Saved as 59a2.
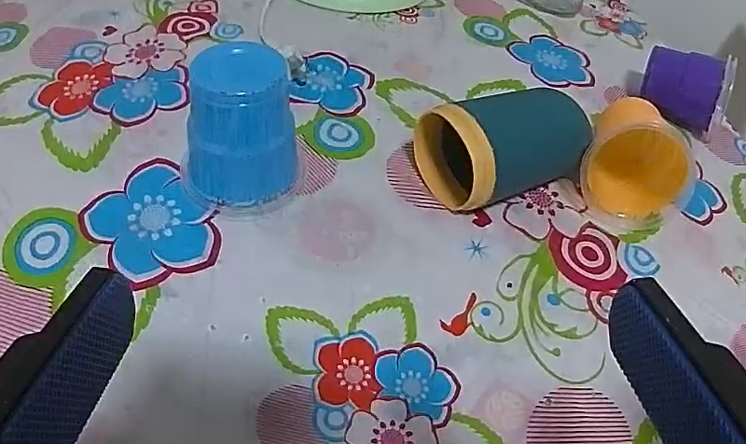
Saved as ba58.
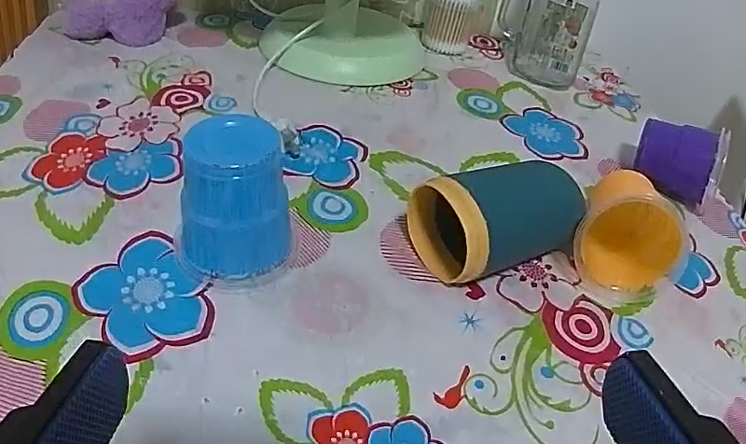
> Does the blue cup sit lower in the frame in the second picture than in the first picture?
yes
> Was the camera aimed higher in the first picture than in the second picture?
no
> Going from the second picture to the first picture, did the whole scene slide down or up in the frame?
up
